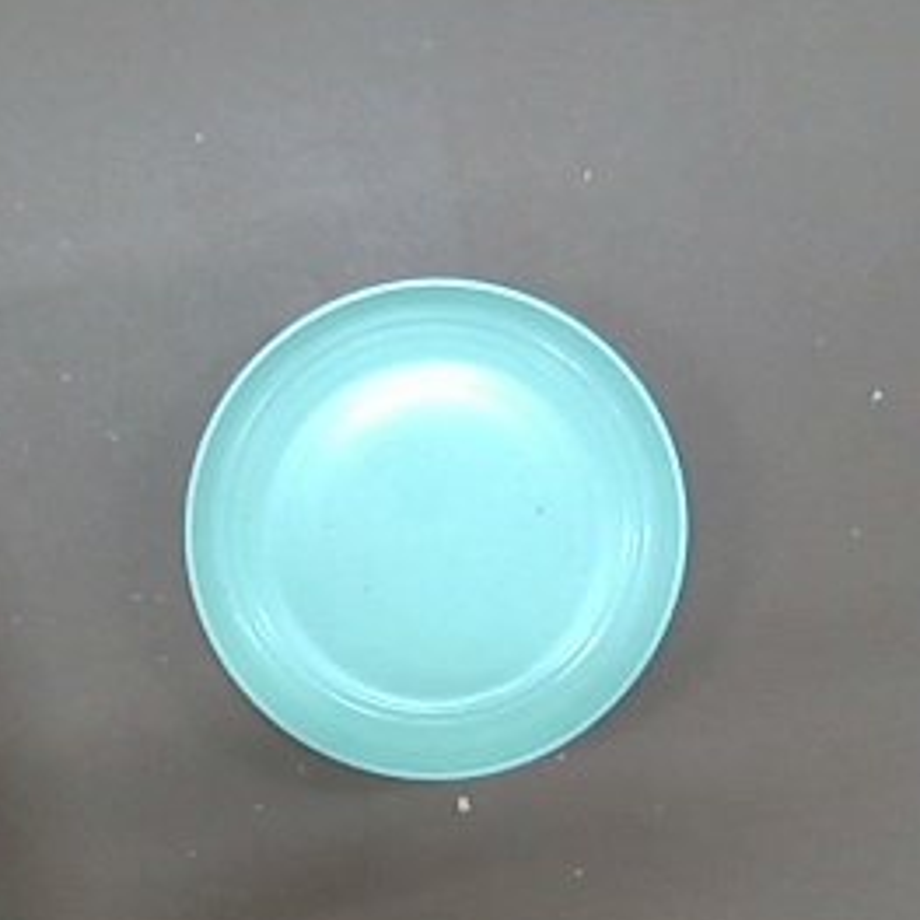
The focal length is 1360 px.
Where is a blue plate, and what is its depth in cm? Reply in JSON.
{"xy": [439, 526], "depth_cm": 55.2}
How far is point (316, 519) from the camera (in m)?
0.550
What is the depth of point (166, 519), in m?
0.557
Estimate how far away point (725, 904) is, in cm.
58.0
